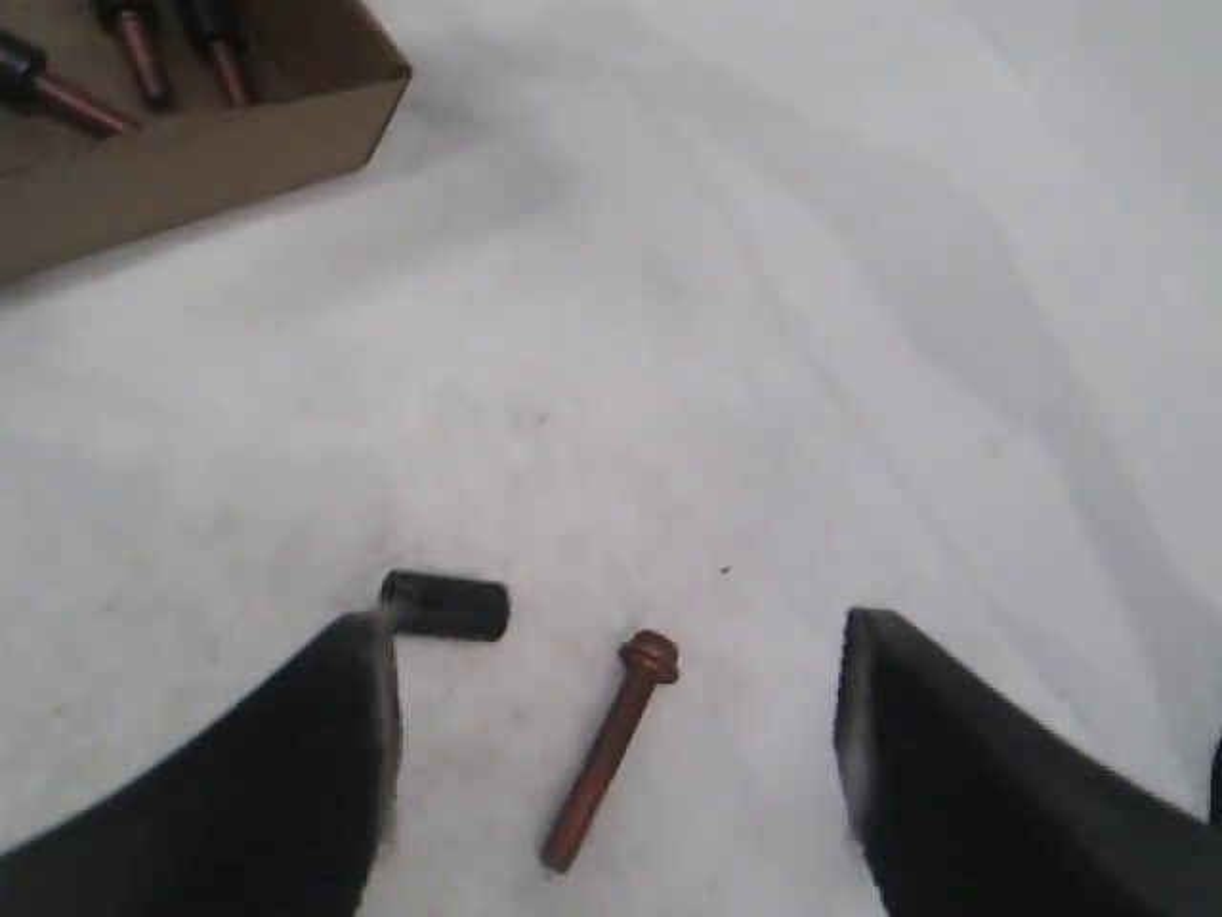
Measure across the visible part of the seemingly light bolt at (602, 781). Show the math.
Actual size ≈ 6.7 cm
Endpoints: (568, 870), (659, 635)
Size in pixels = √((659 − 568)² + (870 − 635)²) = 252 px
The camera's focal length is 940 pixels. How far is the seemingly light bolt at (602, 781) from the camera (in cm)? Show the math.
Depth = focal length × actual size / size in pixels = 940 × 6.7 / 252 = 25.0 cm
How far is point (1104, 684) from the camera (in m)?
0.380
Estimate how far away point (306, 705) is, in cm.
9.1
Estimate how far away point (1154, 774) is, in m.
0.375
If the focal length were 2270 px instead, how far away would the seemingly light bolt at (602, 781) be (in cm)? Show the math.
Depth = focal length × actual size / size in pixels = 2270 × 6.7 / 252 = 60.4 cm
